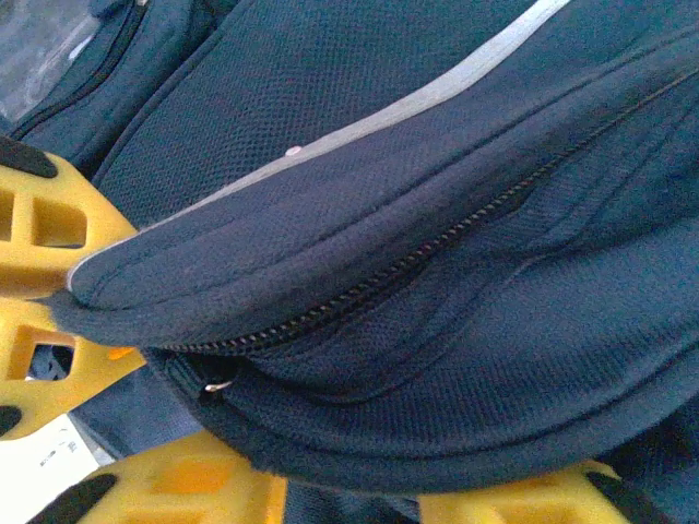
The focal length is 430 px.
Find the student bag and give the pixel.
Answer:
(437, 164)

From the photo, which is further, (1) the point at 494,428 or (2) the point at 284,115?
(2) the point at 284,115

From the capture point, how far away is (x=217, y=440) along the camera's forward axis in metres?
0.073

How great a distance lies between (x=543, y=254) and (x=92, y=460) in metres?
0.216

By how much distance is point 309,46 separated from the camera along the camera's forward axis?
0.142 metres

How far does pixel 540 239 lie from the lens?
0.268ft

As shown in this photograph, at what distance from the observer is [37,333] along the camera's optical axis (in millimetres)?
89

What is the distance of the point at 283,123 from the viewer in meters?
0.136

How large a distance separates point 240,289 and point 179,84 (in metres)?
0.125

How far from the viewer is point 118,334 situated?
0.076m

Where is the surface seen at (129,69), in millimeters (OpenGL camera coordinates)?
(-92, 83, -178)

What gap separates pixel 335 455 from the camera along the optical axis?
0.066 meters

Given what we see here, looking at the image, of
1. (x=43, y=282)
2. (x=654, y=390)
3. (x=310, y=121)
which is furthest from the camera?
(x=310, y=121)

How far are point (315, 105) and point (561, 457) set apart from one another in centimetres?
11.6

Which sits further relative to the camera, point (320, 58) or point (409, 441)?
point (320, 58)

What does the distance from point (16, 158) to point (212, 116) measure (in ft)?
0.233

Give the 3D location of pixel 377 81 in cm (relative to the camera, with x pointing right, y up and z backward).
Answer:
(0.9, 5.8, -13.4)

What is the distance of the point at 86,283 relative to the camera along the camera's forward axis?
0.271ft
